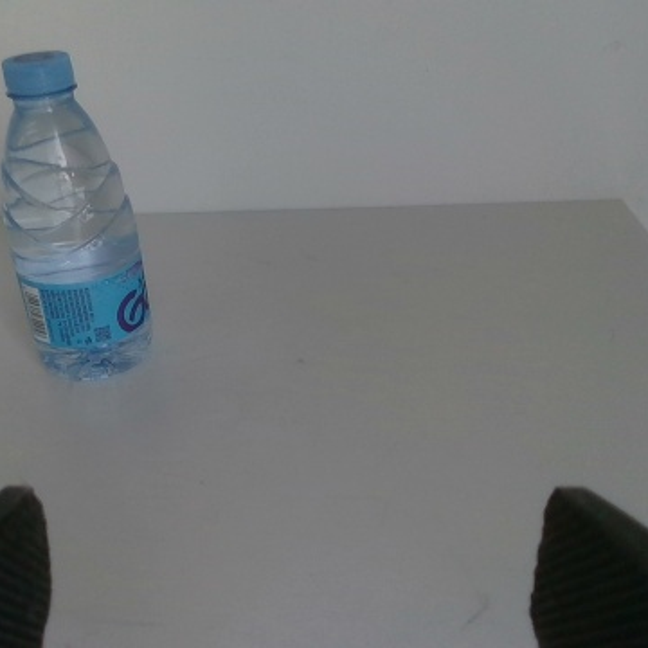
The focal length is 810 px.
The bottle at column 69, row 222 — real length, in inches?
My estimate is 6.5 inches.
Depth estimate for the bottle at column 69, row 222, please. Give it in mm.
379 millimeters or so.
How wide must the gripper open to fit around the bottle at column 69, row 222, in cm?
I'd estimate 6.0 centimeters.
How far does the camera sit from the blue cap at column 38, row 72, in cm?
Roughly 35.7 centimeters.
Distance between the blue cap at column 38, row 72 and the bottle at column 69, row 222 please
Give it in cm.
~6.7 centimeters
